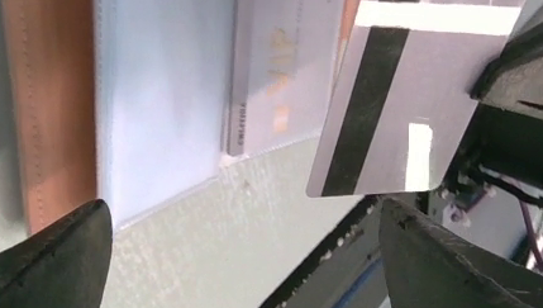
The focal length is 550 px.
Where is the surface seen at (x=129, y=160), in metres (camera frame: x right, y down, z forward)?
(-0.043, 0.002, 0.163)

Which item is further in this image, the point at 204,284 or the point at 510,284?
the point at 204,284

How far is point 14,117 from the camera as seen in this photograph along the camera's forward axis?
151 mm

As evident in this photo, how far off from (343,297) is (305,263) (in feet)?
0.245

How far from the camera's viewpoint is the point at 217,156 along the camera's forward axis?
20.9 centimetres

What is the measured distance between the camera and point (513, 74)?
17.4 centimetres

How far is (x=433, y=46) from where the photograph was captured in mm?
165

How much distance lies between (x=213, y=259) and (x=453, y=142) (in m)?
0.122

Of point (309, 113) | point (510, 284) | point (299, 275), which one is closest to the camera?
point (510, 284)

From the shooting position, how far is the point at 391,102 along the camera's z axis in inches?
6.86

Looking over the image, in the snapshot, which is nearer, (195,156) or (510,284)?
(510,284)

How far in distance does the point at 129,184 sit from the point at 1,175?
0.121ft

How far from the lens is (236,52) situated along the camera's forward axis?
0.196 metres

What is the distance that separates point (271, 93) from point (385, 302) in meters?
0.295

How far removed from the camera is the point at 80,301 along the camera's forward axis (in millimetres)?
118

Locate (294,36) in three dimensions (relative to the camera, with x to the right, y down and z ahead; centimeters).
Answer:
(0.9, -4.7, 21.5)

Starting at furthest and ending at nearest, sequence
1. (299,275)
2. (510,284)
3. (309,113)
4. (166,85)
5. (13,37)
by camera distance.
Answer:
1. (299,275)
2. (309,113)
3. (166,85)
4. (13,37)
5. (510,284)

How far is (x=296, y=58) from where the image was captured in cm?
22.2

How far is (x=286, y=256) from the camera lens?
0.306 m

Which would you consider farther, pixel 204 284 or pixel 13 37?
pixel 204 284

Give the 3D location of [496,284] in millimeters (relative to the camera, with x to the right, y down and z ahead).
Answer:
(35, 21, 87)

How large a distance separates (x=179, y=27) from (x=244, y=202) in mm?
112

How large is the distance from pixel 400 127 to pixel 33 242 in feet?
0.395
